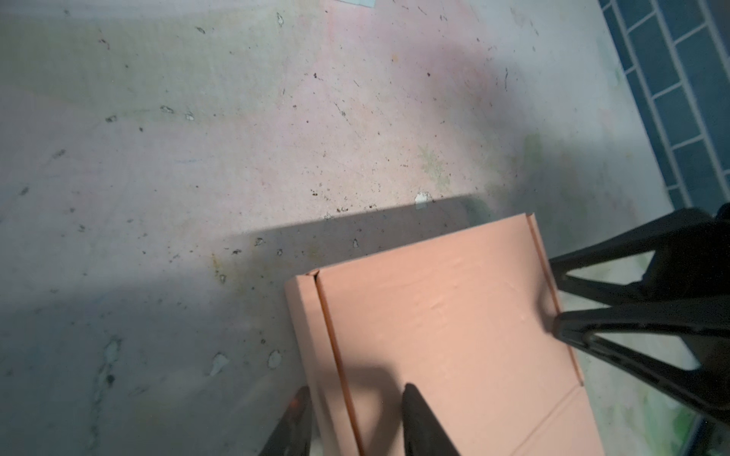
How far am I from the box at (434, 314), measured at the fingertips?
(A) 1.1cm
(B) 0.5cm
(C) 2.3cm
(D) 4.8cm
(D) 4.8cm

